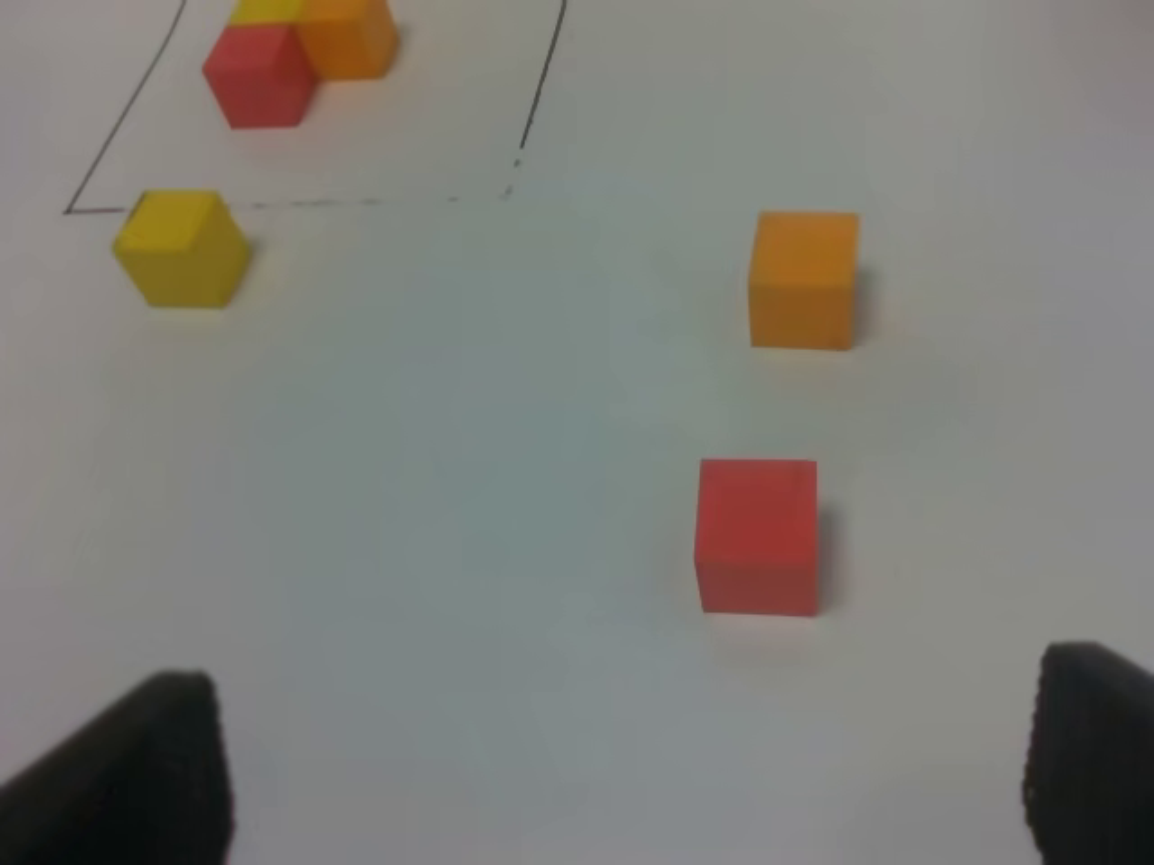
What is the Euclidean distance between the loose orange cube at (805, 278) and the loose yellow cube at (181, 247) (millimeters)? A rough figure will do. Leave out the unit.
278
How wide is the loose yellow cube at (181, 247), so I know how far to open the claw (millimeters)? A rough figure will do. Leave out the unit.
61
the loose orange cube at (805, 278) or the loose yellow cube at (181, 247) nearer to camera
loose orange cube
